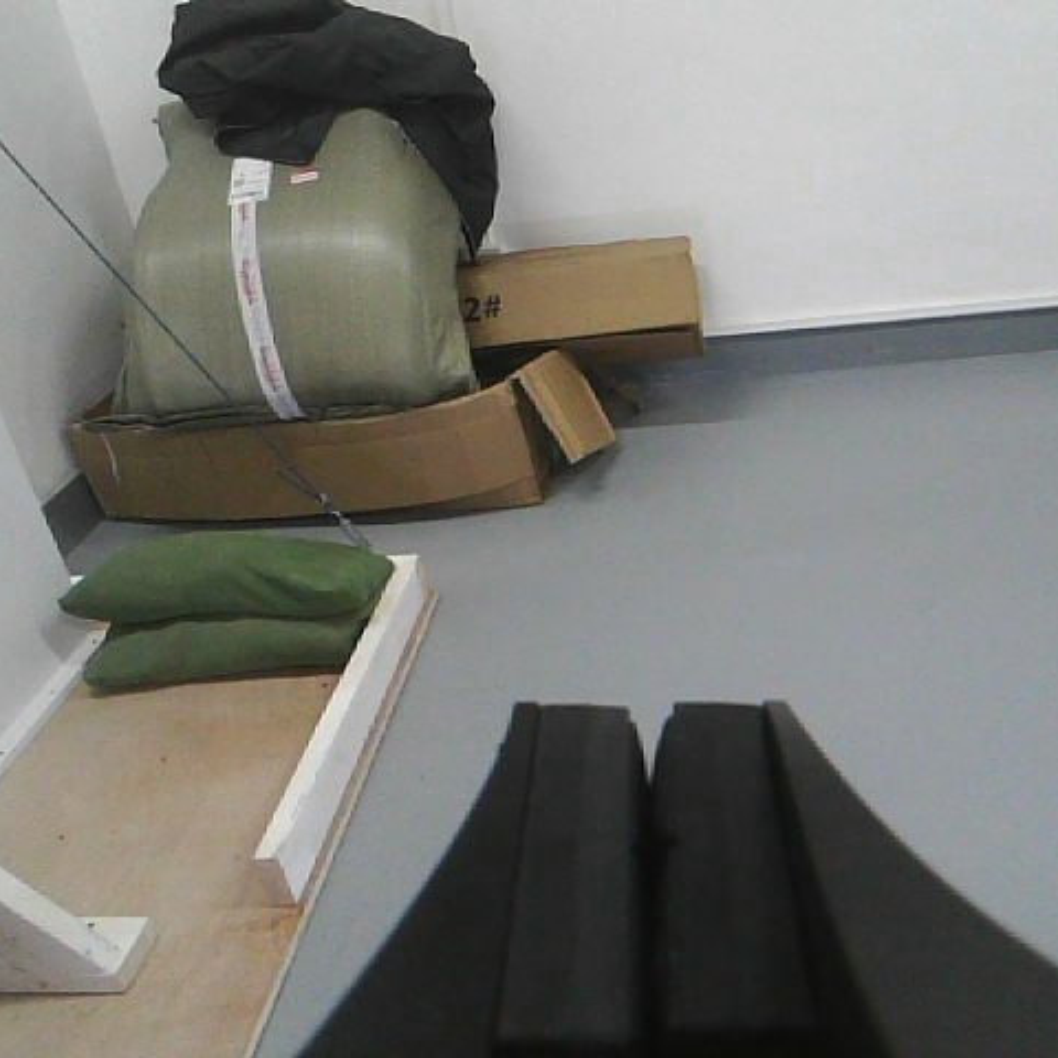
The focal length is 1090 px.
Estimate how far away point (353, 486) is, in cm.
205.8
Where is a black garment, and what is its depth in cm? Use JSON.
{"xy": [270, 67], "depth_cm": 197.9}
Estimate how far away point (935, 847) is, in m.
1.256
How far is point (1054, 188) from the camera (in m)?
2.294
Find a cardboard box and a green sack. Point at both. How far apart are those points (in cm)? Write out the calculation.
Cardboard box: pixel (481, 450), depth: about 201.5 cm
Green sack: pixel (236, 571), depth: about 162.2 cm
Difference in the image plane: about 35.7 cm
Depth difference = 201.5 - 162.2 = 39.3 cm
Distance = sqrt(difference in the image plane^2 + depth difference^2) = sqrt(35.7^2 + 39.3^2) = 53.1 cm
